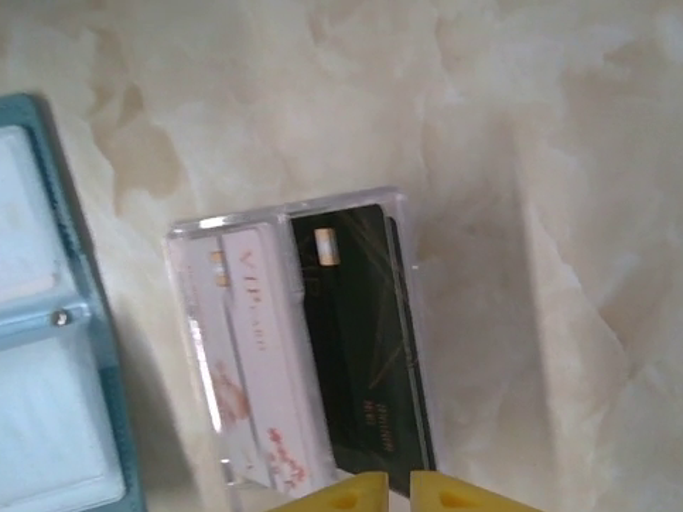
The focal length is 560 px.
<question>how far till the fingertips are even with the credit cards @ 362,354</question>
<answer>about 2.7 inches</answer>
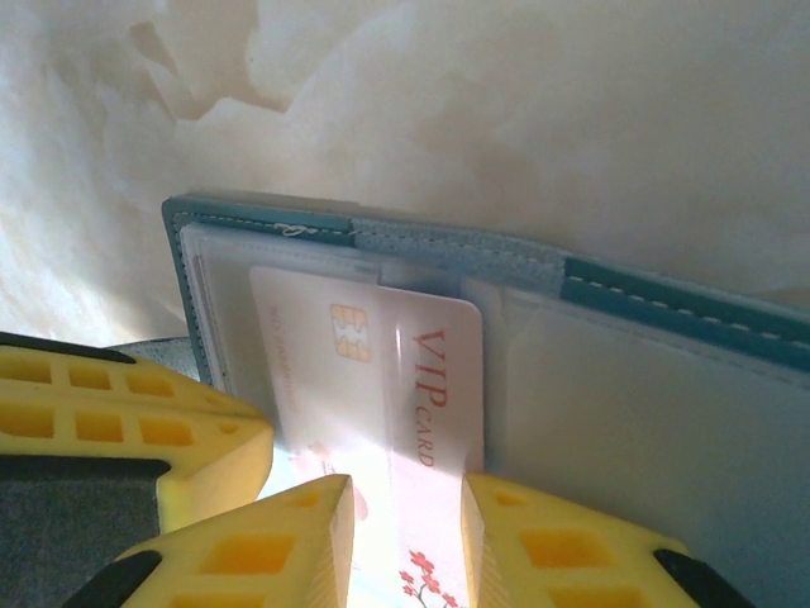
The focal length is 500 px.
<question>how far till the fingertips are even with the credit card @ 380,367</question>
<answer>about 0.5 inches</answer>
